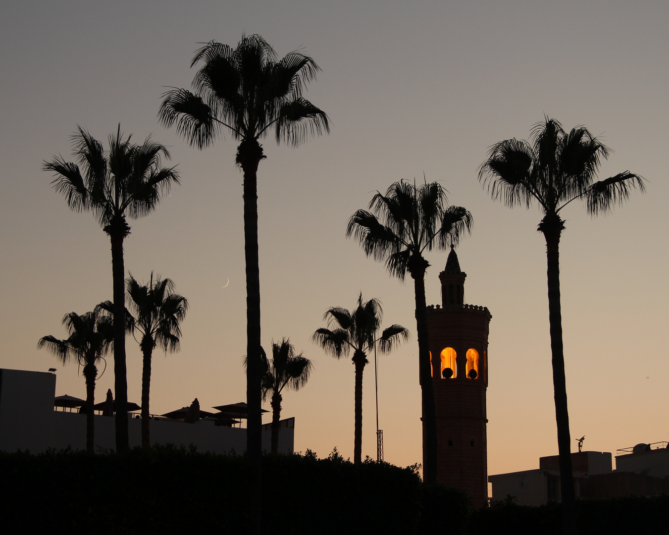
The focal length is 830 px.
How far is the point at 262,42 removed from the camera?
781 inches

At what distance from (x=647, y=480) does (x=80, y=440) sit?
34856 millimetres

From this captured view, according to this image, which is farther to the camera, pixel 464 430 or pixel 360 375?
pixel 464 430

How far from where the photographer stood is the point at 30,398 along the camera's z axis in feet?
112

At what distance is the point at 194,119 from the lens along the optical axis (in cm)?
2023

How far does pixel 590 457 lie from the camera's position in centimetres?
6181

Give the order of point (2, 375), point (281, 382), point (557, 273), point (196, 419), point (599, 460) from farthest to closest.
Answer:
point (599, 460) → point (196, 419) → point (281, 382) → point (2, 375) → point (557, 273)

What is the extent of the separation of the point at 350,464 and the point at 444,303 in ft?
127

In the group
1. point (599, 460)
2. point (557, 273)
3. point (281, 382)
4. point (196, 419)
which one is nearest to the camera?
point (557, 273)

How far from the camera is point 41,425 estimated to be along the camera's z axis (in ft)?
113

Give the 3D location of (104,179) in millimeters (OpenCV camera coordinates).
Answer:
(-6473, -2490, 23391)

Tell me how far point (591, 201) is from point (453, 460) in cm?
3335

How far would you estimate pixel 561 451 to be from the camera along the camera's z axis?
21.0 meters

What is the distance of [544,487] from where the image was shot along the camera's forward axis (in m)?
57.1

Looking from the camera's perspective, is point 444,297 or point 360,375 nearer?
point 360,375

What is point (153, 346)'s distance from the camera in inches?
1308

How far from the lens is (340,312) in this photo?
125ft

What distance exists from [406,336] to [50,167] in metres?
19.9

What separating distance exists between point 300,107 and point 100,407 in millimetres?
32082

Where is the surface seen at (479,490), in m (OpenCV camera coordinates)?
(9.14, 14.11, 52.50)

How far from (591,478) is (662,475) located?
5.80 m

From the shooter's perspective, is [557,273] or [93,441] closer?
[557,273]

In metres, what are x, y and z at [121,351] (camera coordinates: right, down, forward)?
(-5.68, 2.25, 22.11)
